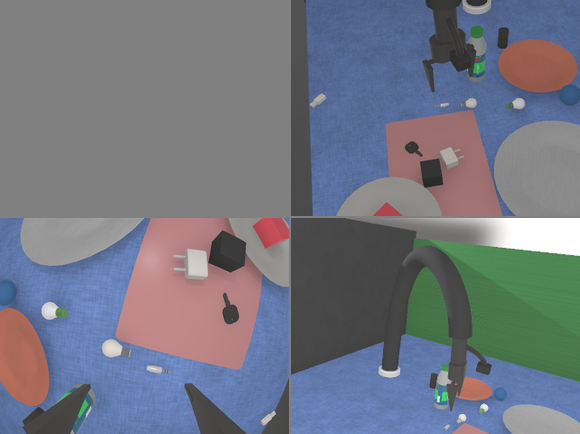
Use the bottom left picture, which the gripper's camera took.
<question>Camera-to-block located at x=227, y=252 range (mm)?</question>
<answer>149</answer>
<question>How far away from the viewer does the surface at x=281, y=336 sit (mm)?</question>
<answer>196</answer>
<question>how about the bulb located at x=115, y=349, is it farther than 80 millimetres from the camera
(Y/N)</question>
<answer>Y</answer>
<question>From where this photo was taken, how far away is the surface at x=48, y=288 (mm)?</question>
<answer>198</answer>
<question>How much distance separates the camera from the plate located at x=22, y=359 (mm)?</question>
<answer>206</answer>
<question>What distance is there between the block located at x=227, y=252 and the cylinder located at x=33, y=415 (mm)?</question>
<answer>427</answer>
